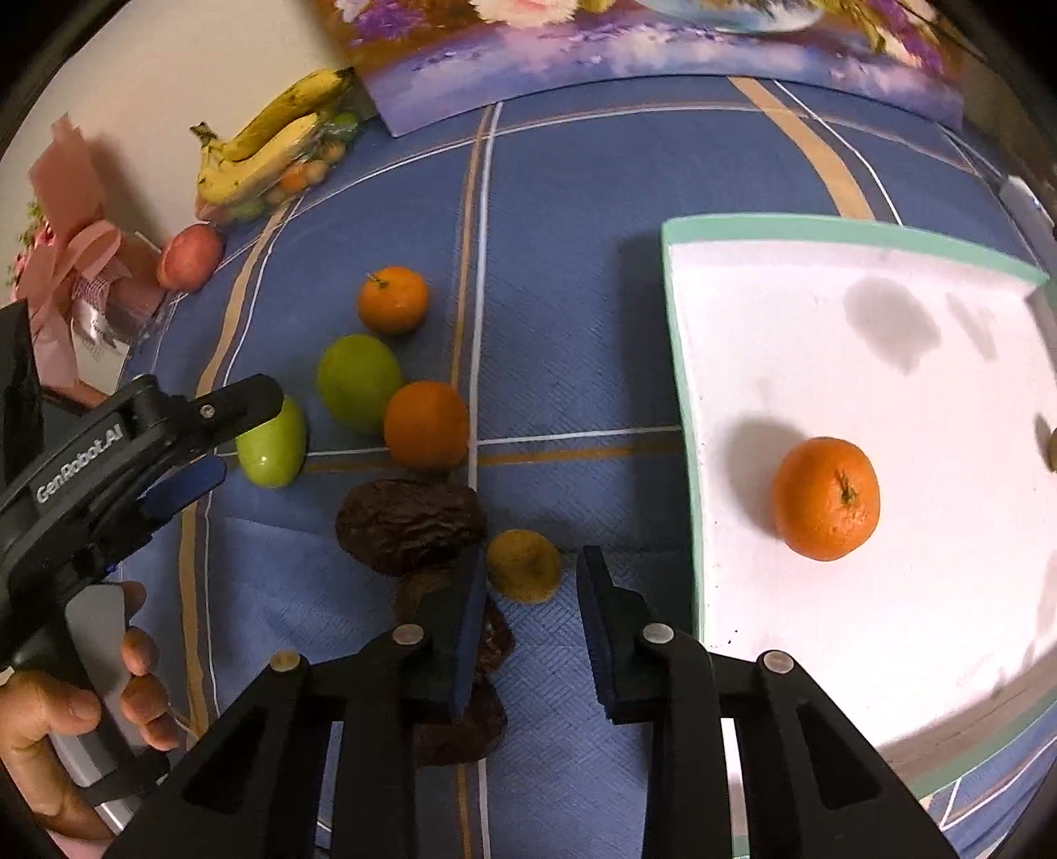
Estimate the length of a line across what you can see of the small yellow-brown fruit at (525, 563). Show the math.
Real size ≈ 2.5 cm
Edges: (525, 529), (525, 603)
Size in the image = 603 - 529 = 74 px
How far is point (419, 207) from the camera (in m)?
0.214
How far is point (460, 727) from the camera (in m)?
0.109
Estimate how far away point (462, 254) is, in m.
0.191
